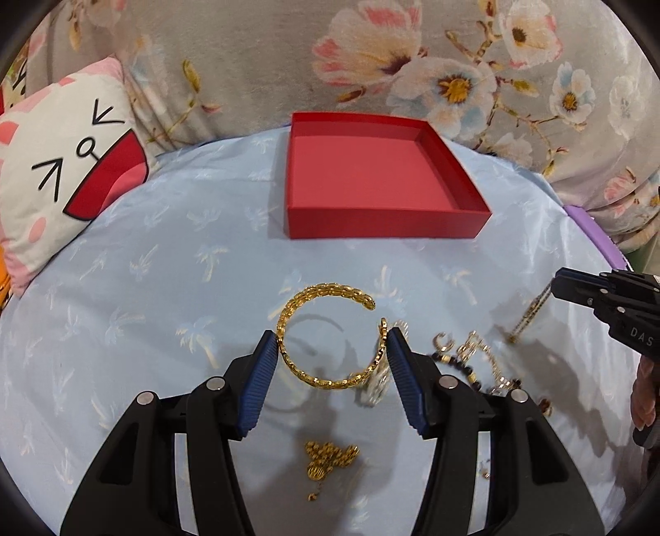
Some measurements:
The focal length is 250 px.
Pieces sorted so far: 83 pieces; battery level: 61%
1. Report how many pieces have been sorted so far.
83 pieces
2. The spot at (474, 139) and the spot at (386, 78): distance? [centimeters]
I'd say 24.1 centimetres.
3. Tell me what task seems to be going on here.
Jewelry is being picked up from the cloth, probably to be put in the red box.
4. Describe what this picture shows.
A black gripper holds a gold bracelet over a light blue patterned cloth with other jewelry scattered on it, near an open red box, a smiling-face pillow and floral fabric, while a second gripper at the right holds another piece.
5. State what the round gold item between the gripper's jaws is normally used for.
It is normally worn around the wrist as jewelry.
